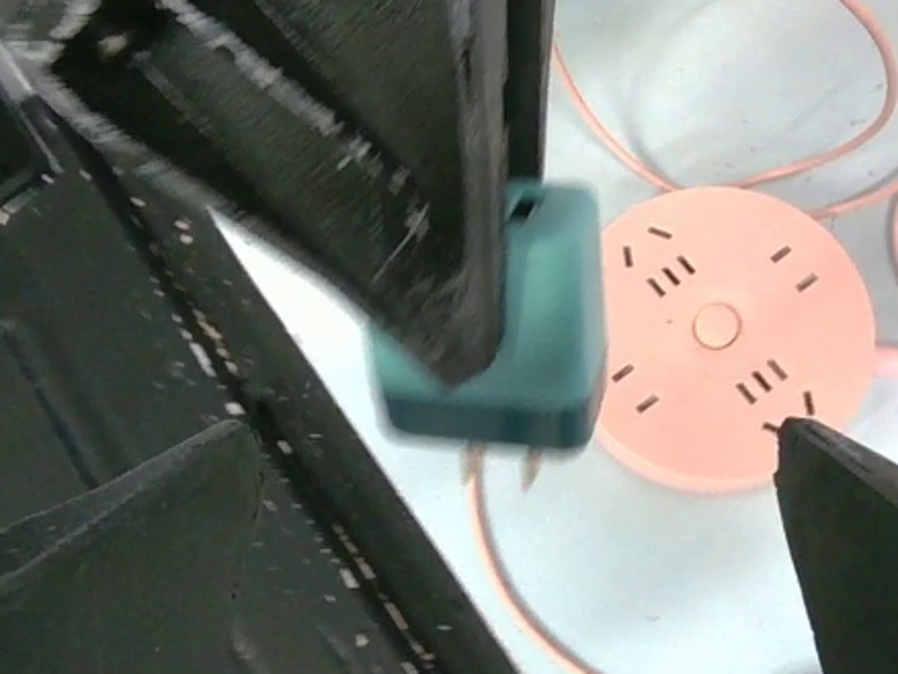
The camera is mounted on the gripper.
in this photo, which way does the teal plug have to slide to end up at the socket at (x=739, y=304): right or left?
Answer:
right
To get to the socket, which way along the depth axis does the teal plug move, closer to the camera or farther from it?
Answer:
farther
